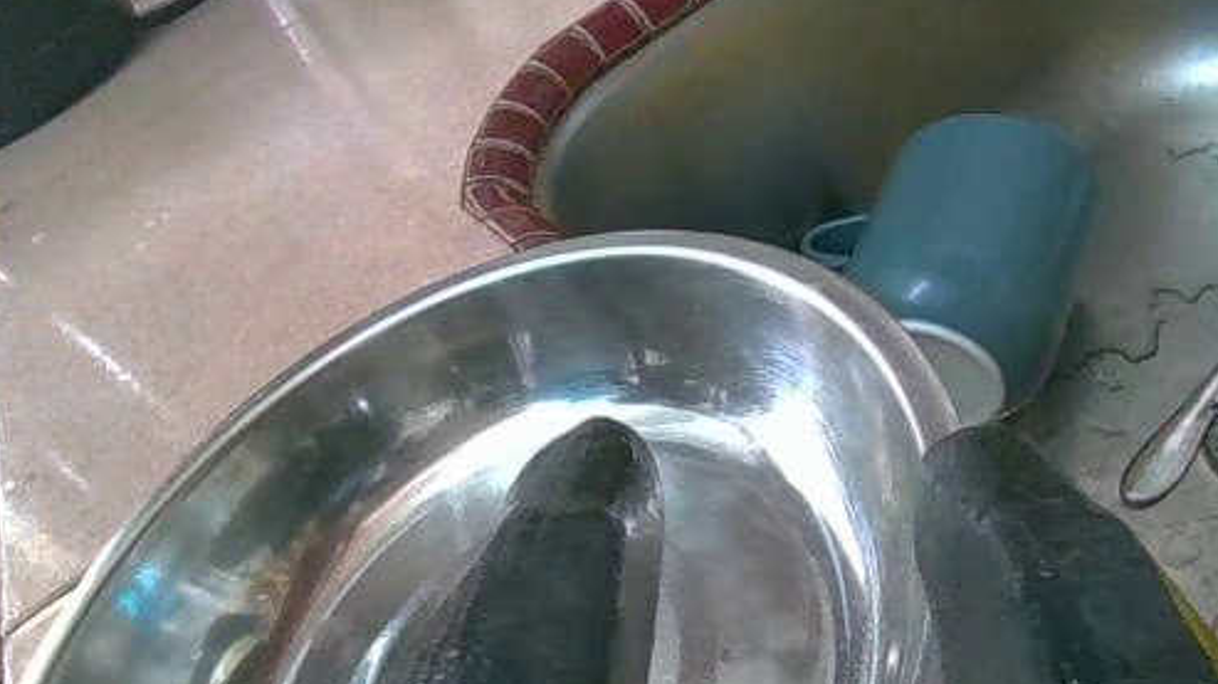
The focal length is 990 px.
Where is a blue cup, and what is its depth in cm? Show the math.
Pixel: (967, 250)
Opposite edges: (874, 212), (1071, 304)
Size in the image = √((1071 − 874)² + (304 − 212)²) = 217 px
Physical size ≈ 7.7 cm
Distance from the camera = focal length × physical size / size in the image = 990 × 7.7 / 217 = 35.1 cm
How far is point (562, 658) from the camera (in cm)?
6.3
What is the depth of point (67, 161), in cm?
45.3
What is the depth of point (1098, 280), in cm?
39.4
